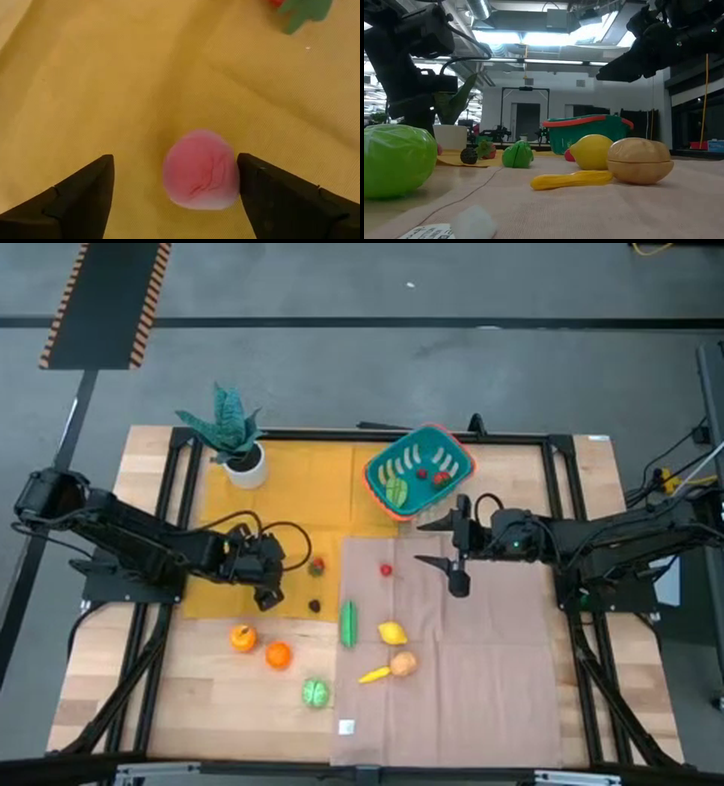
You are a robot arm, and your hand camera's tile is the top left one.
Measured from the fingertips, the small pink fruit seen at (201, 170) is 1.9 centimeters away.
